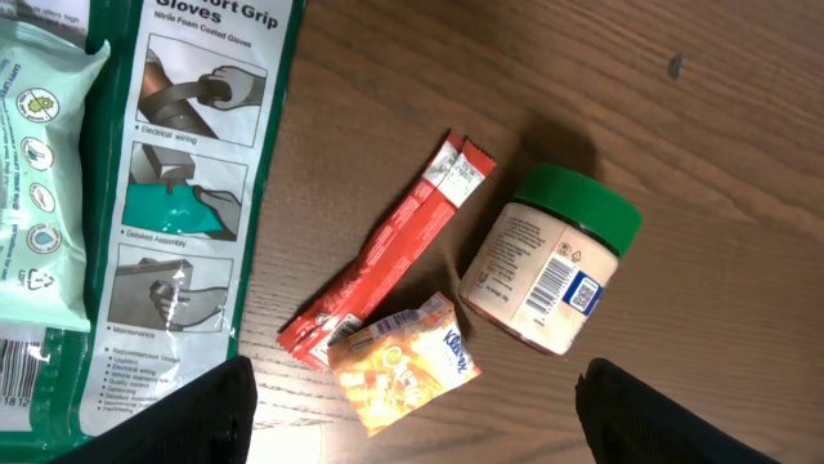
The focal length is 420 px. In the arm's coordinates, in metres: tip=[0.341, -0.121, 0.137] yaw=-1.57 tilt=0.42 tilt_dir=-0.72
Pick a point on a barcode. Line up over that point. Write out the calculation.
Barcode: pixel (545, 295)
Spot straight below the gripper: (339, 255)
Offset right in the picture ≈ 0.090 m
Offset up in the picture ≈ -0.011 m
Picture right, in the arm's axes = (cos(yaw), sin(yaw)) = (cos(-1.57), sin(-1.57)) = (0.001, -1.000)
Picture up, in the arm's axes = (-sin(yaw), cos(yaw)) = (1.000, 0.001)
Move = offset right * picture right + offset up * picture up = 0.090 * (0.001, -1.000) + (-0.011) * (1.000, 0.001) = (-0.011, -0.090) m
Target = tip + move = (0.341, -0.121) + (-0.011, -0.090) = (0.330, -0.211) m
Length of the move = sqrt((-0.011)^2 + (-0.090)^2) = 0.091 m
Lined up before moving (within 0.02 m)? 0.091 >= 0.02, so no
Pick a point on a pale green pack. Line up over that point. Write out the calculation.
Pale green pack: pixel (49, 71)
Spot straight below the gripper: (339, 255)
Offset right in the picture ≈ -0.112 m
Offset up in the picture ≈ 0.083 m
Picture right, in the arm's axes = (cos(yaw), sin(yaw)) = (cos(-1.57), sin(-1.57)) = (0.001, -1.000)
Picture up, in the arm's axes = (-sin(yaw), cos(yaw)) = (1.000, 0.001)
Move = offset right * picture right + offset up * picture up = -0.112 * (0.001, -1.000) + 0.083 * (1.000, 0.001) = (0.083, 0.112) m
Target = tip + move = (0.341, -0.121) + (0.083, 0.112) = (0.424, -0.009) m
Length of the move = sqrt(0.083^2 + 0.112^2) = 0.139 m
Lined up before moving (within 0.02 m)? 0.139 >= 0.02, so no
